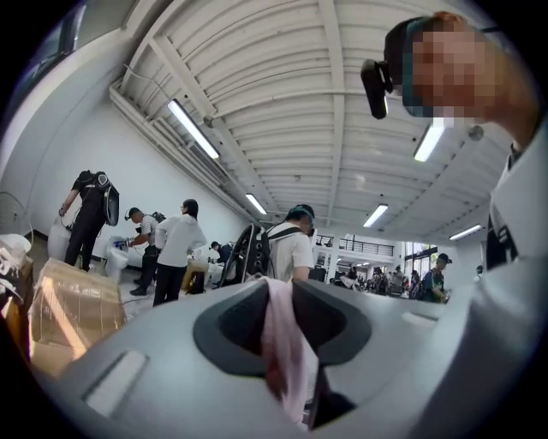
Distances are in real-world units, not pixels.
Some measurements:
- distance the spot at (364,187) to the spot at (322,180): 0.84 m
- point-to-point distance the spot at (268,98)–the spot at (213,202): 3.04 m
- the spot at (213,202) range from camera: 3.44 m
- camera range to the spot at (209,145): 1.73 m
